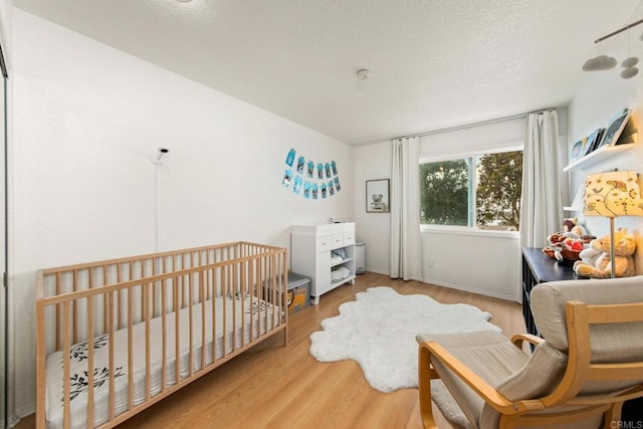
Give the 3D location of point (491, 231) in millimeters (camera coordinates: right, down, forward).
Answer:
(2278, 229, 3320)

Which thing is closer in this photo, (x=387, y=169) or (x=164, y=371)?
(x=164, y=371)

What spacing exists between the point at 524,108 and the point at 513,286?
83.9 inches

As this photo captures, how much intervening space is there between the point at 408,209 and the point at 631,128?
2.55 meters

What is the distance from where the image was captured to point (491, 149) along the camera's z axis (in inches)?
128

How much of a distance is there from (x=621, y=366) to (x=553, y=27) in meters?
1.90

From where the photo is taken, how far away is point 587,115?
7.05 feet

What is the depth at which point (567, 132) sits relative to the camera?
279cm

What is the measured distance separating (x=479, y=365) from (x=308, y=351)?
130 centimetres

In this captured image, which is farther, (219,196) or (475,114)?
(475,114)

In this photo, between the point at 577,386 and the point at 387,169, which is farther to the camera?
the point at 387,169

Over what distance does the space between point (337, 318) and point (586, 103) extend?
3.01 meters

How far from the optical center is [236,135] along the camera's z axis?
2.67 m

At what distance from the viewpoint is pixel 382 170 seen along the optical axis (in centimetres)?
425

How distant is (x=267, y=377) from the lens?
177 cm

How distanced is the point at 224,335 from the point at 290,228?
177 centimetres

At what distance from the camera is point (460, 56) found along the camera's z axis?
184 centimetres

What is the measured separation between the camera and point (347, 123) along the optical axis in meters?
3.32

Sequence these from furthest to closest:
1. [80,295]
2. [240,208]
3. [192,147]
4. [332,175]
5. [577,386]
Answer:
[332,175], [240,208], [192,147], [80,295], [577,386]

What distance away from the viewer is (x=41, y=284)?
1.31 meters

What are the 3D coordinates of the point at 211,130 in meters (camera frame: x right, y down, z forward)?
(-1.08, -0.83, 2.44)

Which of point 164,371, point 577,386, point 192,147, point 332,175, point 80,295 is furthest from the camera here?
point 332,175

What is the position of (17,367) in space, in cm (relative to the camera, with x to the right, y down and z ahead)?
(-177, 89, 144)
